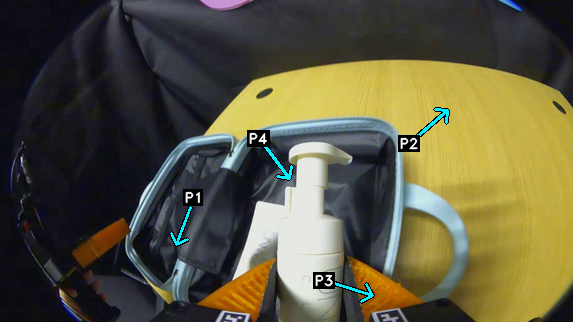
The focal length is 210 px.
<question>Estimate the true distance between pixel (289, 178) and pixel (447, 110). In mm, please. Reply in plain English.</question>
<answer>Somewhere around 317 mm.</answer>
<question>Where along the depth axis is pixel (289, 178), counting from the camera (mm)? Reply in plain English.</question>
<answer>That's 297 mm.</answer>
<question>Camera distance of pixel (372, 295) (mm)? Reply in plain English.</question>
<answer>Pixel (372, 295) sits about 76 mm away.</answer>
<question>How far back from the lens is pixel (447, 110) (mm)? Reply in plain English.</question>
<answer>266 mm, roughly.</answer>
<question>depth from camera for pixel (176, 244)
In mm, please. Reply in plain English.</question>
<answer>Maybe 272 mm.</answer>
